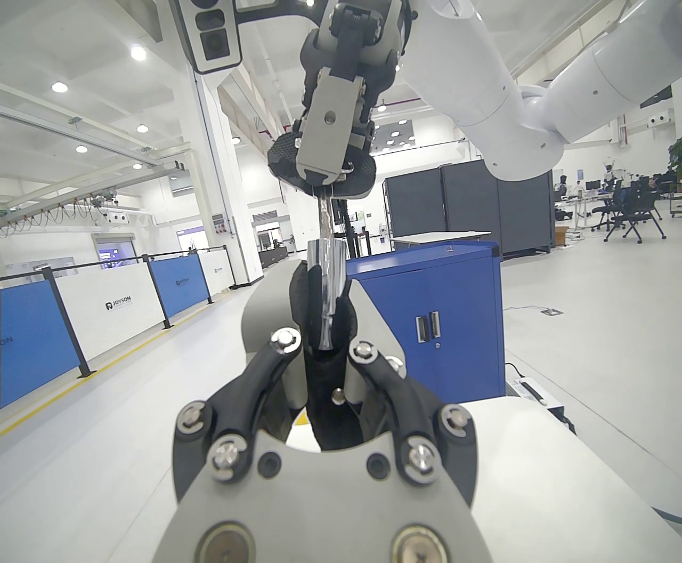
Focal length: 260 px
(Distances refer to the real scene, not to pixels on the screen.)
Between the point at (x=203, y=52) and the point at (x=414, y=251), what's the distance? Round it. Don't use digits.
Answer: One hundred twenty centimetres.
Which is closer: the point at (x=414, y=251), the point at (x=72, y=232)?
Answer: The point at (x=414, y=251).
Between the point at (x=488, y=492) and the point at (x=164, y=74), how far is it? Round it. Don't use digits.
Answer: Six hundred twenty-four centimetres.
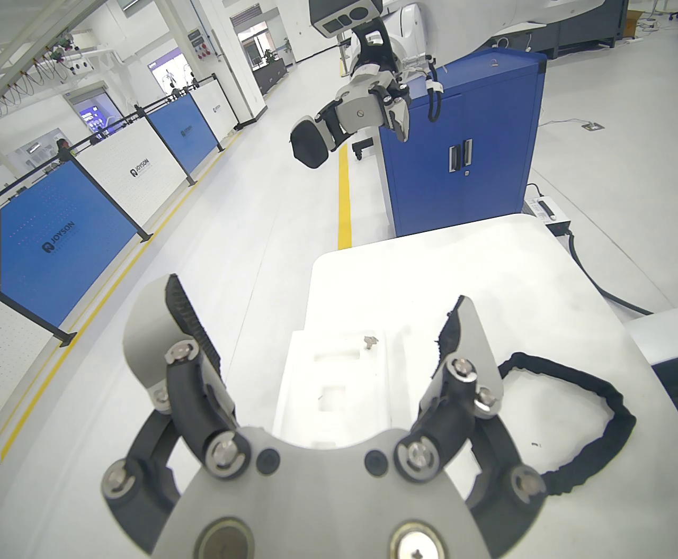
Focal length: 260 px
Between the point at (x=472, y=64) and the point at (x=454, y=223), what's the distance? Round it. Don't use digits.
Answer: Sixty-eight centimetres.
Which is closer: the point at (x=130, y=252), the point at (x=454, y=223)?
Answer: The point at (x=454, y=223).
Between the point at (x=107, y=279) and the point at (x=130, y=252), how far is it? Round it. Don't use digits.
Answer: Forty centimetres.
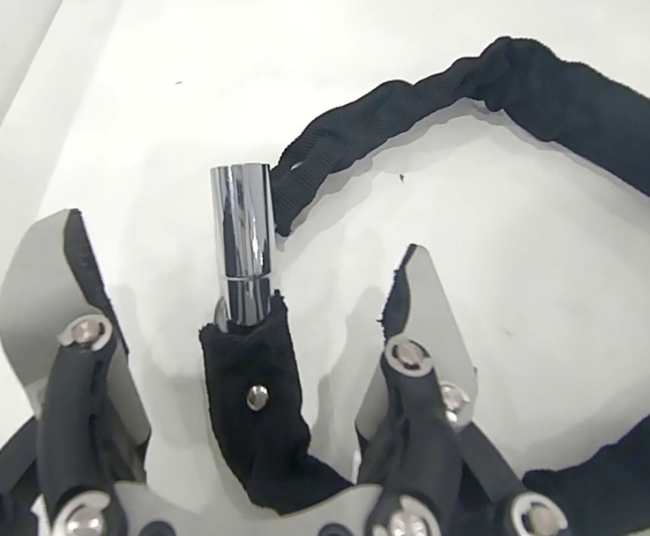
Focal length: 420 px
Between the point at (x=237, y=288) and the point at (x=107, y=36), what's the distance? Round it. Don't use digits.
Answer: Sixteen centimetres.
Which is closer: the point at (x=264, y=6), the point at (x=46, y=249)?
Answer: The point at (x=46, y=249).
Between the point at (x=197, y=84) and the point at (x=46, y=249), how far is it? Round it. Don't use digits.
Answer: Thirteen centimetres.
